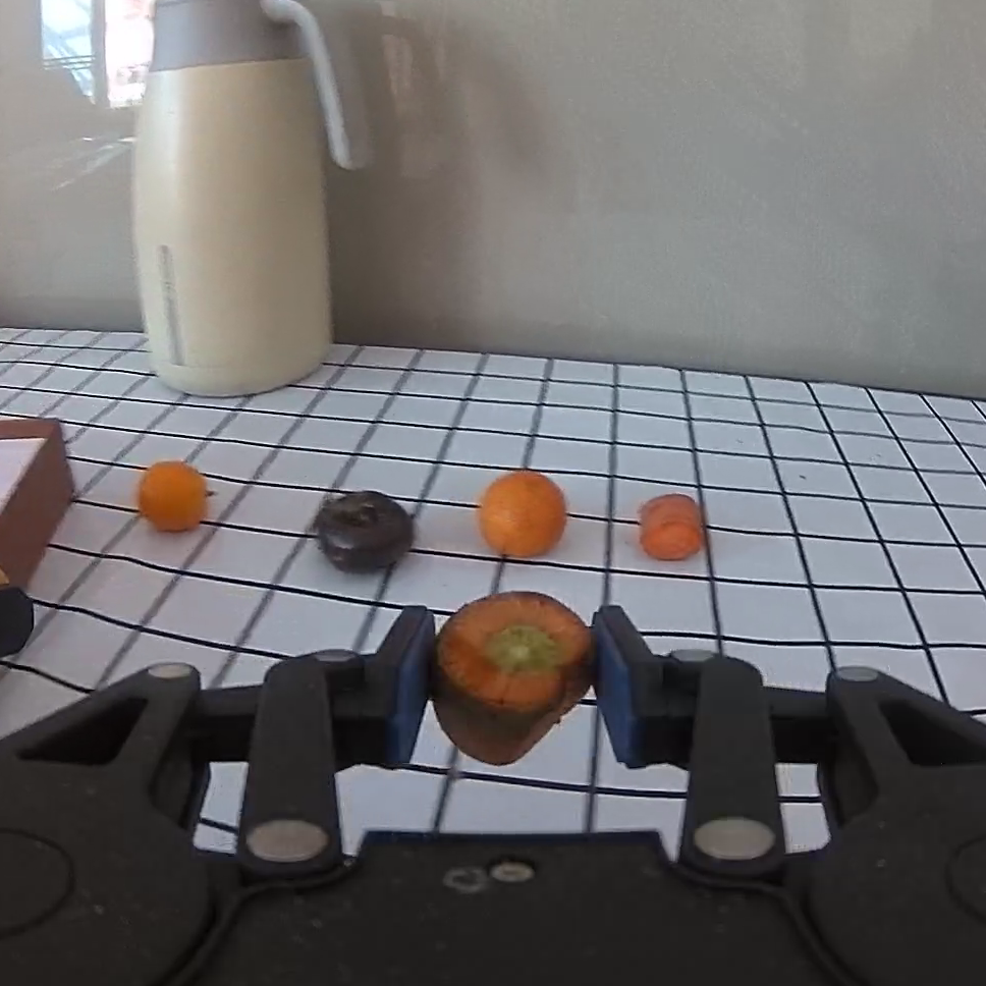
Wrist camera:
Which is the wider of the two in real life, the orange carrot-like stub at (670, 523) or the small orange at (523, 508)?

The small orange

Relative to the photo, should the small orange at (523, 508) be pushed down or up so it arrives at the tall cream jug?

Up

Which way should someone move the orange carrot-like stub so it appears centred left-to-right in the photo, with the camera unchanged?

Left

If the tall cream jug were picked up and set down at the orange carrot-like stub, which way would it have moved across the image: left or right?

Right

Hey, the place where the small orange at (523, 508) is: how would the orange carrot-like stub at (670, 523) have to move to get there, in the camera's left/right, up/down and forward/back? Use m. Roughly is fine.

Left 0.07 meters; up 0.01 meters; back 0.00 meters

